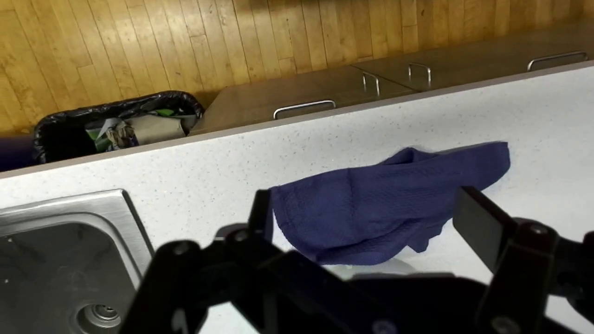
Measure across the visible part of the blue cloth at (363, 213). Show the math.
Real size ~ 31.9 cm
Endpoints: (285, 237), (506, 172)
Size in pixels = sqrt((506 - 285)**2 + (237 - 172)**2) = 230 px
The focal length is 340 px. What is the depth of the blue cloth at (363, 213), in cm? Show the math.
Distance = focal length * real size / size in pixels = 340 * 31.9 / 230 = 47.2 cm
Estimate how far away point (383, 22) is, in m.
1.220
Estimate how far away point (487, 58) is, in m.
0.806
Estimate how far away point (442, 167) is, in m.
0.444
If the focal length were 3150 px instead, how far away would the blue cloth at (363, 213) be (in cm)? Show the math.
Distance = focal length * real size / size in pixels = 3150 * 31.9 / 230 = 436.9 cm
